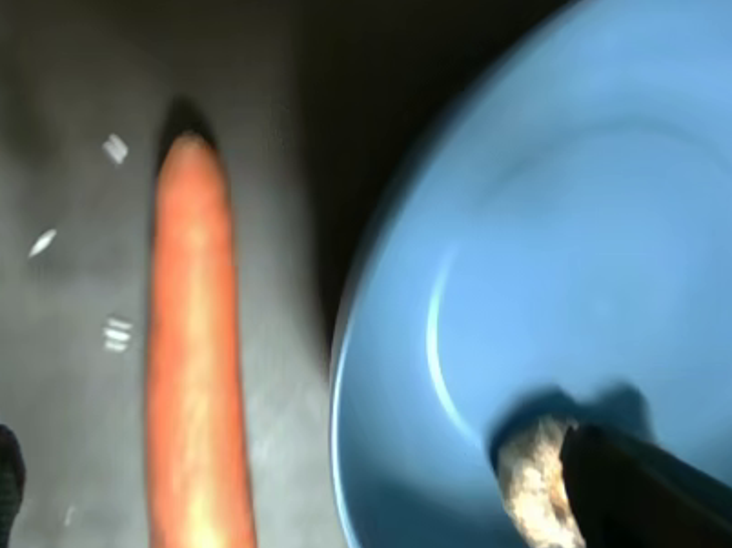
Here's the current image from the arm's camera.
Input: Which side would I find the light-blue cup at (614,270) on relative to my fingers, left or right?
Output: right
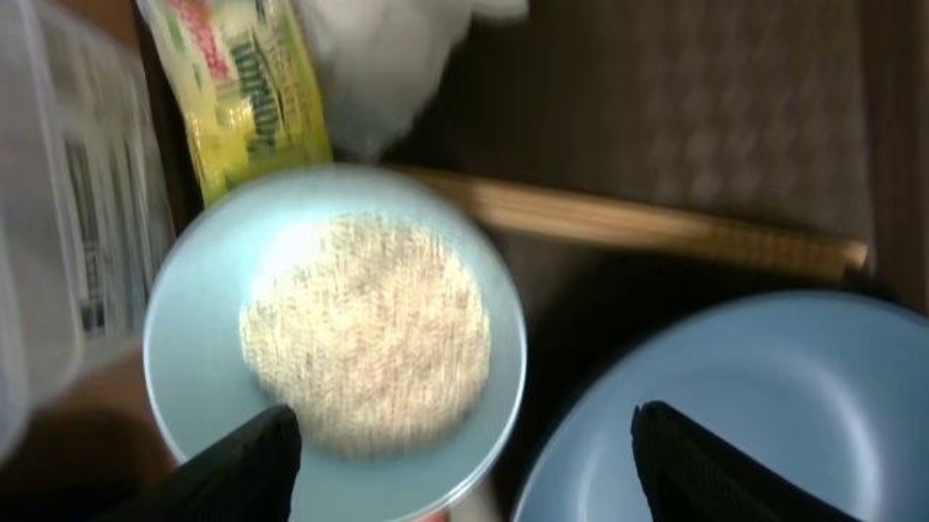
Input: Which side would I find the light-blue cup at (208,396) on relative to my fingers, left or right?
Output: left
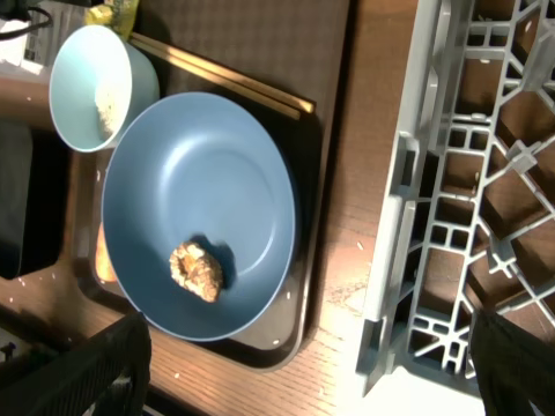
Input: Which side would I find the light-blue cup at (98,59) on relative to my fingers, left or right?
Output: left
